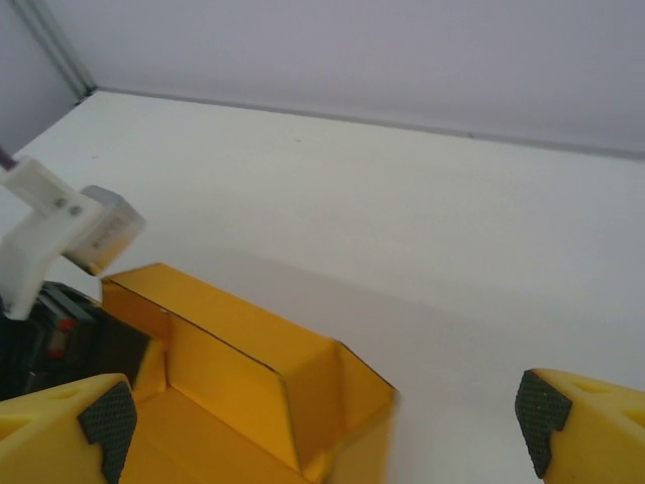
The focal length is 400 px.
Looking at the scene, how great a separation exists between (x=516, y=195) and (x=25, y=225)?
395 mm

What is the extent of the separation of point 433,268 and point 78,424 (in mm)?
310

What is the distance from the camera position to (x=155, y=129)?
22.44 inches

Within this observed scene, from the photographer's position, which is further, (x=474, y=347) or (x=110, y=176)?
(x=110, y=176)

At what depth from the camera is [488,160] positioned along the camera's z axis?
42.7cm

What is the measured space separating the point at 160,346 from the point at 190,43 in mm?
460

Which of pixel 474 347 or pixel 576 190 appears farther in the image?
pixel 576 190

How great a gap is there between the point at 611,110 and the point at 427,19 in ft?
0.67

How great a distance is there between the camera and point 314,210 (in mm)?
417

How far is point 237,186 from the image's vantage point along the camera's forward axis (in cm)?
46.1

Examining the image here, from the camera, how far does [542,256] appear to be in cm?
33.9

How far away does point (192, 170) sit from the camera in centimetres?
49.4

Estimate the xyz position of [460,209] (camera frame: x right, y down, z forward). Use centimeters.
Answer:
(13.6, -3.2, 38.7)

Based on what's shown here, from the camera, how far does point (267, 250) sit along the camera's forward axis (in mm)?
392

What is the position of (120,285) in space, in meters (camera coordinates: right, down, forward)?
(-0.121, 0.026, 0.236)

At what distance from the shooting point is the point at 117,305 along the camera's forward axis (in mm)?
241

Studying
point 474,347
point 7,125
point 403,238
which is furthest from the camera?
point 7,125
